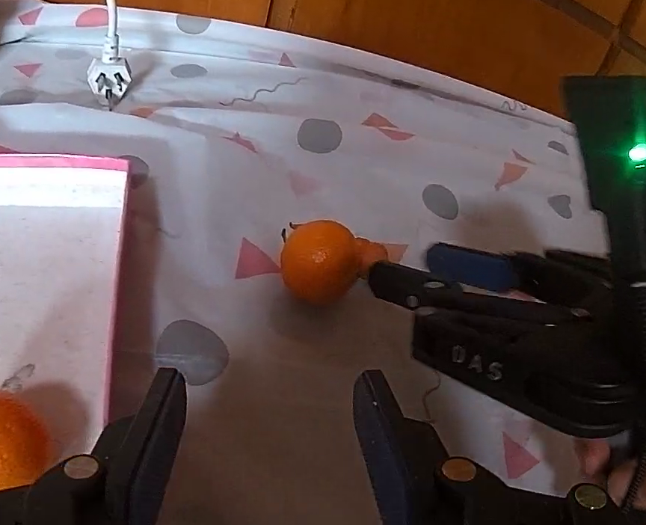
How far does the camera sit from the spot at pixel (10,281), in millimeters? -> 173 millimeters
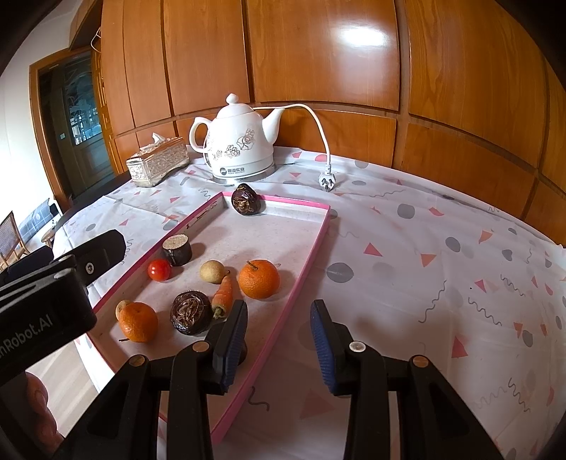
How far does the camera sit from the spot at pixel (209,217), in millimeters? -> 334 millimeters
